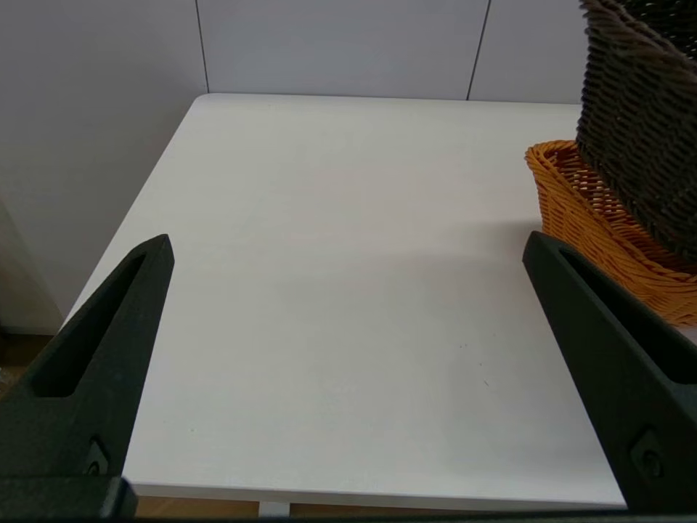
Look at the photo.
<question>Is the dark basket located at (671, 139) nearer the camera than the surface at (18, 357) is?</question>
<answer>yes</answer>
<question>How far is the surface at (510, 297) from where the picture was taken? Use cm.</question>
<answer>41.6 cm</answer>
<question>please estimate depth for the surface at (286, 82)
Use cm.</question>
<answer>72.2 cm</answer>
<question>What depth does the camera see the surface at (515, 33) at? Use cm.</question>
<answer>69.5 cm</answer>
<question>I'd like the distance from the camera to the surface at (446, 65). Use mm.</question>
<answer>720 mm</answer>
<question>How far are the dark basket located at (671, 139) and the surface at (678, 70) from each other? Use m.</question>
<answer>0.044 m</answer>
